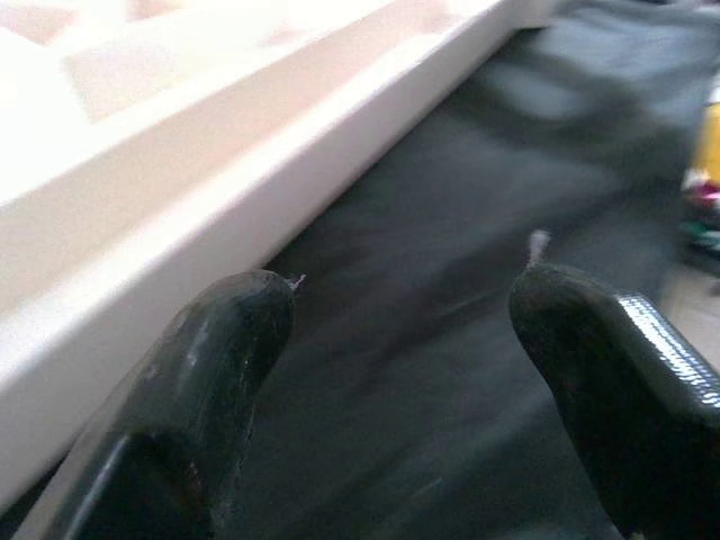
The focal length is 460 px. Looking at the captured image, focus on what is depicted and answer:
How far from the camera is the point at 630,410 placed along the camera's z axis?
66 millimetres

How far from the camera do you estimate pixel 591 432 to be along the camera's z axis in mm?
74

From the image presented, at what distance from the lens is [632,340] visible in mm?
67

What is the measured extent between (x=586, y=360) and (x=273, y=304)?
0.056 meters

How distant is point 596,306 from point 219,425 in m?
0.061

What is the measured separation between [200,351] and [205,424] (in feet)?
0.035

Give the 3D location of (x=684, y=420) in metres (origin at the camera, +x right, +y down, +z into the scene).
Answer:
(0.041, 0.019, 0.057)

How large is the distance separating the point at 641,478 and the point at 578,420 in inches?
0.53

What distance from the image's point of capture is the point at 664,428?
0.060m

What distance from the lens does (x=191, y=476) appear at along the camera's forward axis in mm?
60

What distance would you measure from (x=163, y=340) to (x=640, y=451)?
0.236 feet

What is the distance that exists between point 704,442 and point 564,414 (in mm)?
28

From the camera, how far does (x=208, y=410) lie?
61mm

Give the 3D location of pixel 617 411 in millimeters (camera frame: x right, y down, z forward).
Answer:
(38, 21, 69)

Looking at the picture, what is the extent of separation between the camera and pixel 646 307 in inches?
2.82

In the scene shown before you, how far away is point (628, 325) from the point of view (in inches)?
2.70

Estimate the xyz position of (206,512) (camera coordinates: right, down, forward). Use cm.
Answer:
(-2.2, 3.3, 6.3)

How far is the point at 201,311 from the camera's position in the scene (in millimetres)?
74
